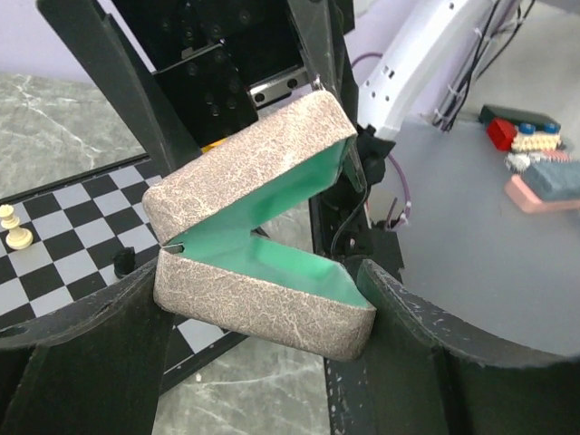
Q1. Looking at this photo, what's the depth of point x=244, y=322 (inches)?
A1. 4.4 inches.

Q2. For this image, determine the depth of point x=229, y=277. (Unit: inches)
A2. 4.2 inches.

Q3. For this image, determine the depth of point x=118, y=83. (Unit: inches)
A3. 6.5 inches.

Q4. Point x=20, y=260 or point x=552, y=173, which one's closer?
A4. Point x=20, y=260.

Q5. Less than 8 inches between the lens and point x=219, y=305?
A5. Yes.

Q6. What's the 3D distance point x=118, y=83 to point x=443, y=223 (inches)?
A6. 21.8 inches.

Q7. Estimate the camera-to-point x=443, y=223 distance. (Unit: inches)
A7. 24.2 inches.

